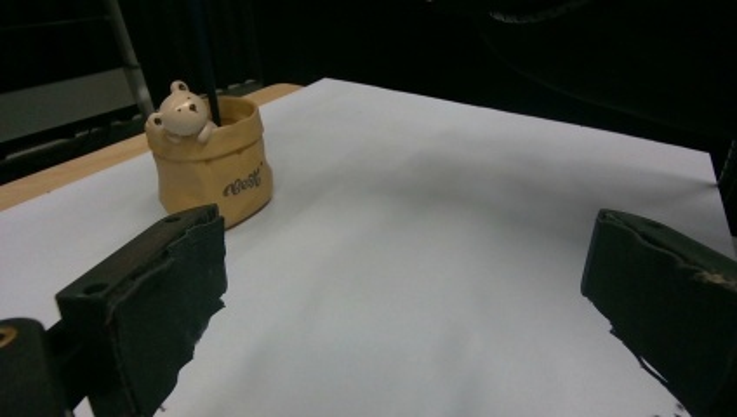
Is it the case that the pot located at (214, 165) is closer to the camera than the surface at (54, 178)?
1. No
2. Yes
2.
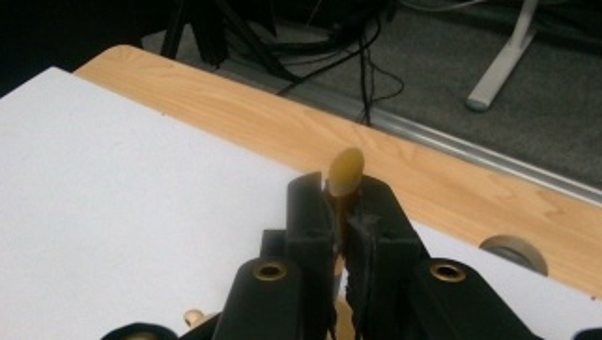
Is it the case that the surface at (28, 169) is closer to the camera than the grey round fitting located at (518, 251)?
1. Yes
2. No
2.
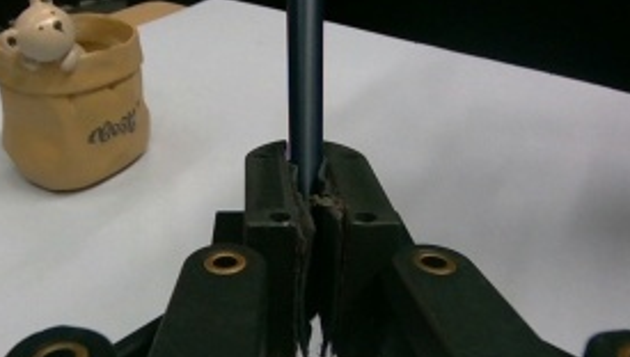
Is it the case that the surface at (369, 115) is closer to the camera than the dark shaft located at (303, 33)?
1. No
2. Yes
1.
